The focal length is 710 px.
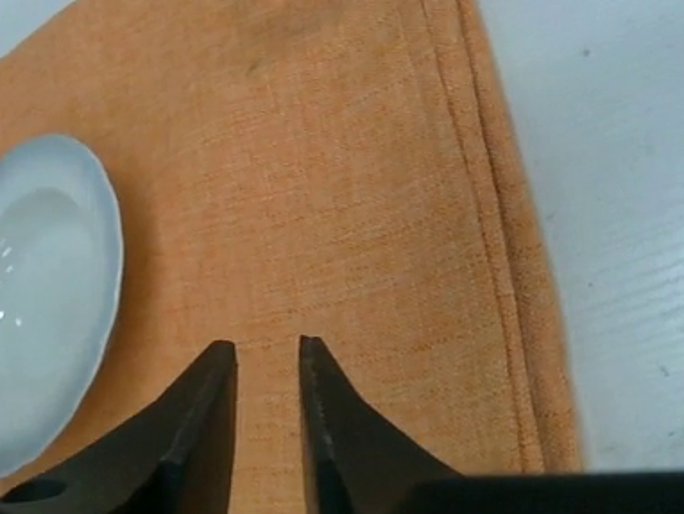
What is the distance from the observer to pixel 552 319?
24.5 cm

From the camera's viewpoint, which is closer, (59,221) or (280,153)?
(280,153)

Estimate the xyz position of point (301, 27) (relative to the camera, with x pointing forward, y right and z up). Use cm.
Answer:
(33.4, -1.9, 10.8)

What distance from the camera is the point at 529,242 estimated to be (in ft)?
0.838

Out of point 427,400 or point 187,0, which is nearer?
point 427,400

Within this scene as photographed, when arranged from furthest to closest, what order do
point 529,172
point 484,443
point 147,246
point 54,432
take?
point 147,246, point 54,432, point 529,172, point 484,443

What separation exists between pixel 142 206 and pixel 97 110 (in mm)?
87

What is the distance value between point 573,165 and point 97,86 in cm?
28.4

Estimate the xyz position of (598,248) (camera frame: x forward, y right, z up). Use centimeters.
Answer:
(24.8, 8.8, 0.3)

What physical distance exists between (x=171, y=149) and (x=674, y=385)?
0.252m

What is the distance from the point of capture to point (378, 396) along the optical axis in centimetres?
26.9

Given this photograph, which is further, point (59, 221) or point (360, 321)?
point (59, 221)

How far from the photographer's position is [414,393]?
0.259 meters

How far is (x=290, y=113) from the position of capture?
326 millimetres

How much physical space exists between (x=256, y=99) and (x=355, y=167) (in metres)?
0.069

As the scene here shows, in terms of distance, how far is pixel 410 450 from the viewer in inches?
3.41

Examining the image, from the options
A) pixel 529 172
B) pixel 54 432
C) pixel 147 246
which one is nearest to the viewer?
pixel 529 172

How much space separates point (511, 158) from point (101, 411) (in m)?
0.228

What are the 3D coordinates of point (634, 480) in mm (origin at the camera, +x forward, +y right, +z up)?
(34, 14, -11)

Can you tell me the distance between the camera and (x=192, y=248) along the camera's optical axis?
13.29 inches

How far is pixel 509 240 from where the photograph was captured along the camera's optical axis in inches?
10.18

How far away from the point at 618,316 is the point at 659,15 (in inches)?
4.25

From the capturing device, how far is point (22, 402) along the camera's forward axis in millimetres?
359
